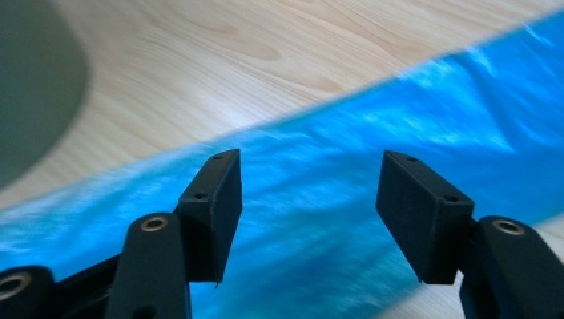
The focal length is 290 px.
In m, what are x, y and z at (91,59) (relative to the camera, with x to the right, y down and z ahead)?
(-0.134, -0.070, 0.202)

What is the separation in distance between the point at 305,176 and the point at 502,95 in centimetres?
13.9

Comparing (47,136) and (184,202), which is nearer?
(184,202)

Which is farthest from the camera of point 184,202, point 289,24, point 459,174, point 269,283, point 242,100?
point 289,24

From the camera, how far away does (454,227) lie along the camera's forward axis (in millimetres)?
68

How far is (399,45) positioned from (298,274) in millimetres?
169

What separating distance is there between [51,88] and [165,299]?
19.1 cm

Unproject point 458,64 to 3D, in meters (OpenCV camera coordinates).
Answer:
(0.120, -0.064, 0.195)

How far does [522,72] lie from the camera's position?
191 mm

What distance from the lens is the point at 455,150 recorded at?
0.165 meters

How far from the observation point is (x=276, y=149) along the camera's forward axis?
6.59 inches

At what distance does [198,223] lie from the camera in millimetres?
69

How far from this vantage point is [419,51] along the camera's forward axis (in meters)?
0.201

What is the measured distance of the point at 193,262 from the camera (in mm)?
72

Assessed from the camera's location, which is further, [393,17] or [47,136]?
[393,17]

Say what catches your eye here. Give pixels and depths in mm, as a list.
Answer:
- bag (371, 153): 165 mm

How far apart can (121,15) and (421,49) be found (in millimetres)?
225

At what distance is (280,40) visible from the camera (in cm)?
20.7
